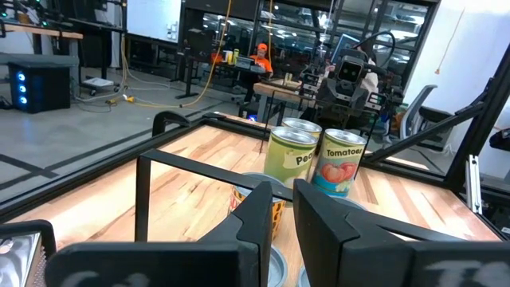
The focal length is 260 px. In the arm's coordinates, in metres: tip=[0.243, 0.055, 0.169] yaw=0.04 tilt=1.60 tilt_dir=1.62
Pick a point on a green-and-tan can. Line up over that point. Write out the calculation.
Green-and-tan can: at (292, 143)
Going straight down, the gripper lands: below the picture
Gap right in the picture ~ 0.045 m
Gap up in the picture ~ 0.223 m
Picture right, in the arm's axes = (cos(yaw), sin(yaw)) = (cos(0.04), sin(0.04)) = (0.999, 0.040)
Picture up, in the arm's axes = (-sin(yaw), cos(yaw)) = (-0.040, 0.999)
Move = gap right * picture right + gap up * picture up = 0.045 * (0.999, 0.040) + 0.223 * (-0.040, 0.999) = (0.036, 0.225) m
Goal = tip + move = (0.243, 0.055) + (0.036, 0.225) = (0.279, 0.280) m
Distance to move = sqrt(0.036**2 + 0.225**2) = 0.228 m
Already lined up (within 0.02 m)? 0.228 >= 0.02, so no
